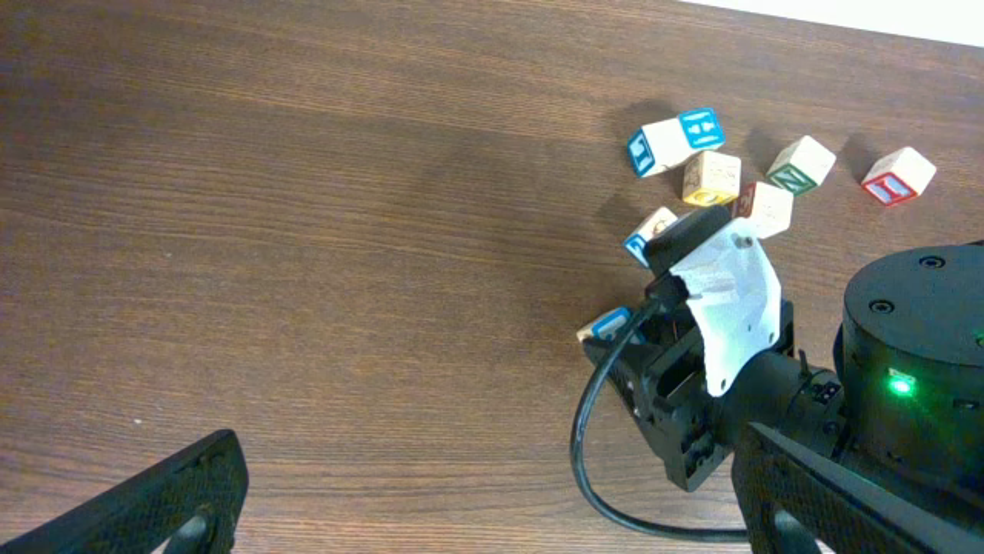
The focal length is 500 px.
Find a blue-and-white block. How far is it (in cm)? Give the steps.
Pixel: (668, 140)
Endpoints: (629, 156), (719, 126)
Apparent size = √((719 - 629)² + (156 - 126)²) = 95 px
Real size ≈ 7.1 cm
Depth = focal length · real size / apparent size = 500 · 7.1 / 95 = 37.4 cm
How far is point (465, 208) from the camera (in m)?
0.370
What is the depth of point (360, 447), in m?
0.325
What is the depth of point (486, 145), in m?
0.383
